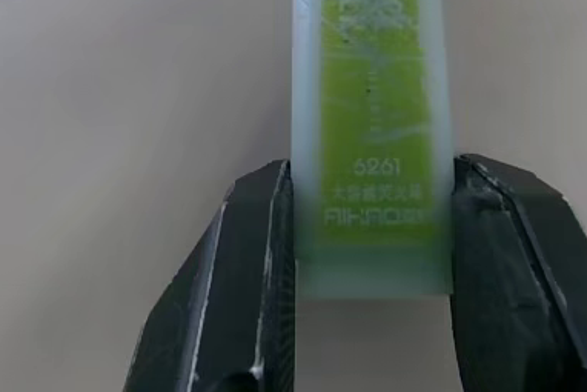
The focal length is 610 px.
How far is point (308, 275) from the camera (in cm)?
8.4
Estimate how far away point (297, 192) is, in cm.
8.6
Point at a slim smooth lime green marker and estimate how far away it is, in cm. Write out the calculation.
Position in the image: (374, 151)
Opposite edges: (294, 24), (441, 24)
Apparent size = 441 - 294 = 147 px
Real size: about 2.2 cm
Depth = focal length * real size / apparent size = 610 * 2.2 / 147 = 9.1 cm
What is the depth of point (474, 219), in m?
0.074
